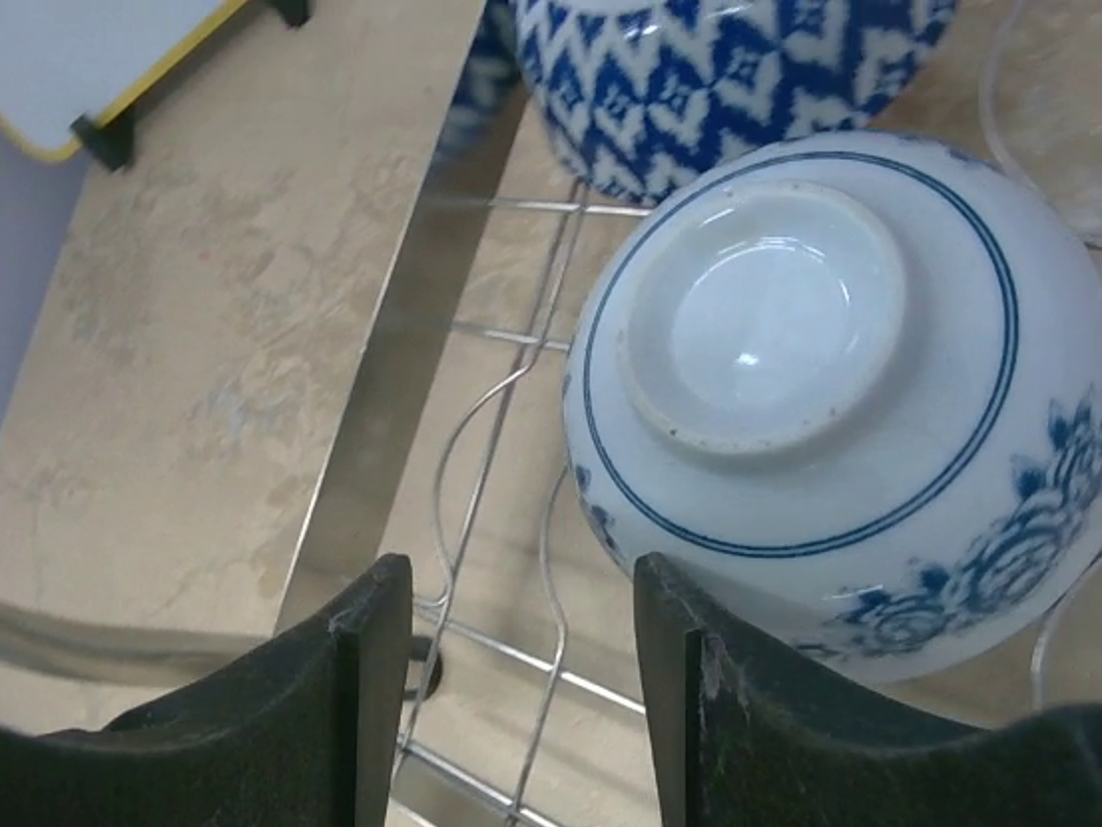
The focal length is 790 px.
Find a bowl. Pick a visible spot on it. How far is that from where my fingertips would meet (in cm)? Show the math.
Where the fingertips would meet: pixel (523, 572), depth: about 15.0 cm
Bowl: pixel (650, 90), depth: about 17.5 cm
Ahead = object depth - fingertip depth = 17.5 - 15.0 = 2.5 cm
Right of the fingertips: about 2.8 cm
Down from the fingertips: about -10.5 cm
Straight-line distance = sqrt(ahead^2 + right^2 + down^2) = sqrt(2.5^2 + 2.8^2 + (-10.5)^2) = 11.2 cm
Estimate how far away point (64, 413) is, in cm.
44.4
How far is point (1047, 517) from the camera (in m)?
0.12
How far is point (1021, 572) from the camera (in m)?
0.12
